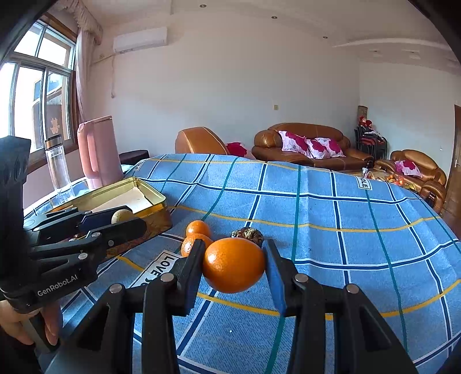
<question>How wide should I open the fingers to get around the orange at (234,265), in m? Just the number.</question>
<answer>0.037</answer>
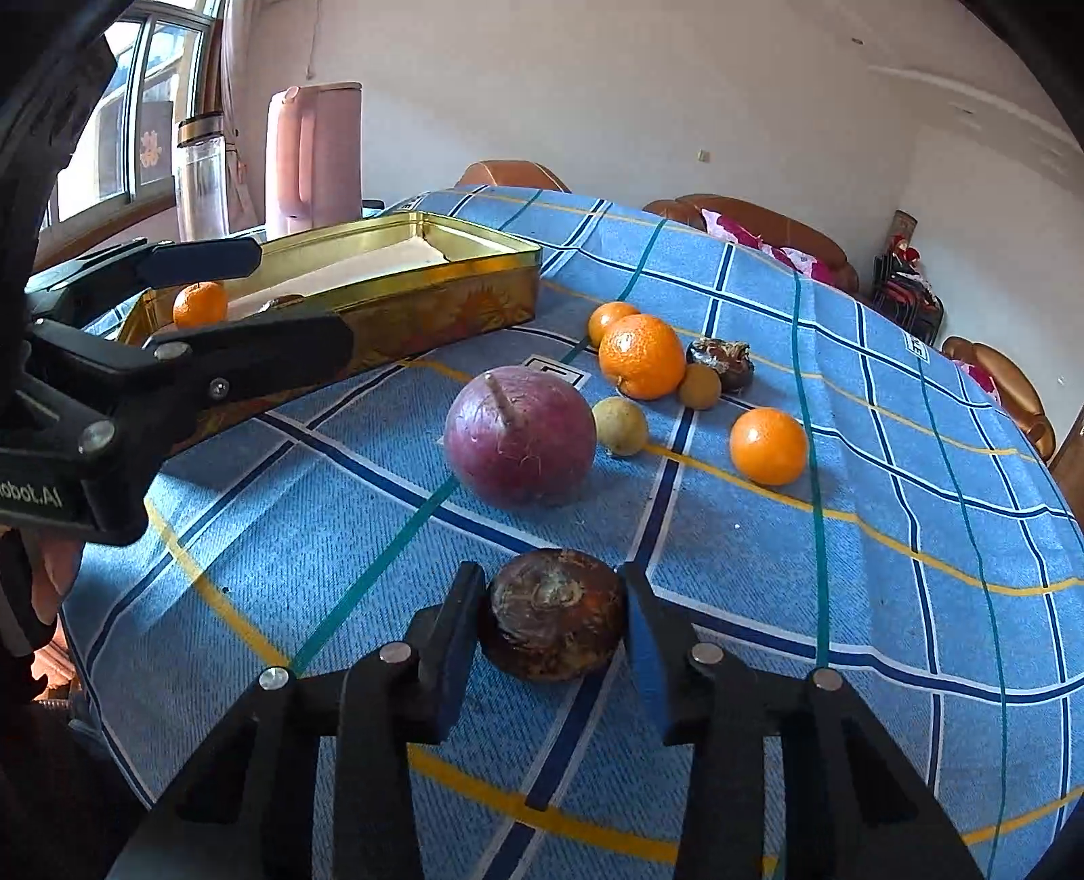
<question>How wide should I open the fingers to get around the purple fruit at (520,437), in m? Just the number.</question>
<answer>0.051</answer>
